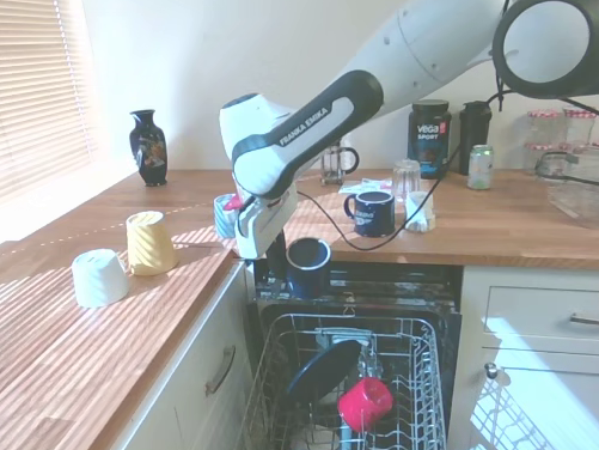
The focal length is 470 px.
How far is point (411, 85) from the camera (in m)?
0.580
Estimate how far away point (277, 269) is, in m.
0.922
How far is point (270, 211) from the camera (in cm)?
85.5
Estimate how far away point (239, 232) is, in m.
0.790
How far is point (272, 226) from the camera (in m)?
0.855
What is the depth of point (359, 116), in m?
0.591
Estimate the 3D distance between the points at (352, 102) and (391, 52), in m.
0.074
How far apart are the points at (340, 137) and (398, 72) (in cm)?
10.5
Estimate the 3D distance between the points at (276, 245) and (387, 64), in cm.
41.7
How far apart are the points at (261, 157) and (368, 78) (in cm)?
18.1
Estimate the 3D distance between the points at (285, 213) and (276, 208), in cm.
3.2
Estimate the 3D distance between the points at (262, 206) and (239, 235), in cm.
6.7
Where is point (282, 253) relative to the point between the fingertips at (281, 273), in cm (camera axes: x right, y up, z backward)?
0.2, 4.2, 2.4
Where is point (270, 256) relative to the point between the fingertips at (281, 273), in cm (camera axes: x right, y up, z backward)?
-2.1, 3.5, 3.5
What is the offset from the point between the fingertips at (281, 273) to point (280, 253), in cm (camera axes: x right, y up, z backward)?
-0.2, 4.2, 3.4
